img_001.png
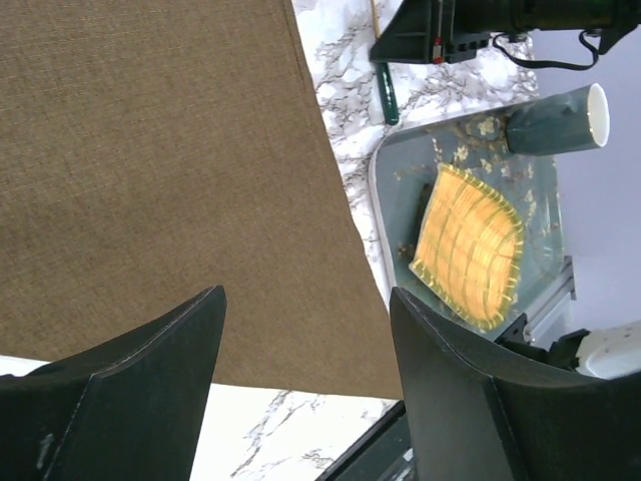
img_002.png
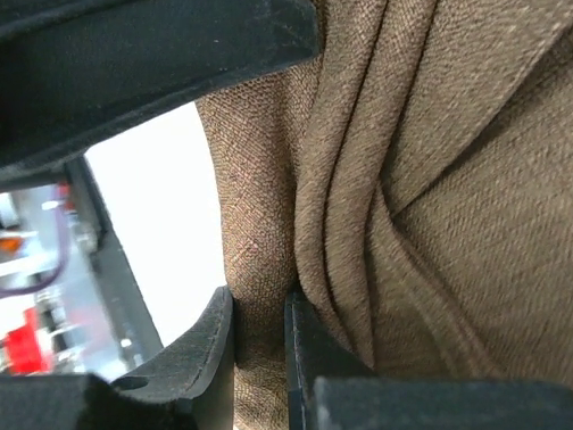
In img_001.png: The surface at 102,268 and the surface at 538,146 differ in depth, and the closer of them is the surface at 102,268.
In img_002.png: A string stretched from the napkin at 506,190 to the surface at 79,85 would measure 9 cm.
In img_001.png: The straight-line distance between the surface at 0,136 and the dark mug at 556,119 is 58 cm.
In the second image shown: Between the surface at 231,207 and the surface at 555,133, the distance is 8 cm.
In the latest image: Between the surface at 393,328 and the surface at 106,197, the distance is 28 cm.
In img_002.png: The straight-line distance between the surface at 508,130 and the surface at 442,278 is 4 cm.
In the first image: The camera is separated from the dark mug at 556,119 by 51 cm.
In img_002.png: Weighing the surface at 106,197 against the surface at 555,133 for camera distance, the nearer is the surface at 555,133.
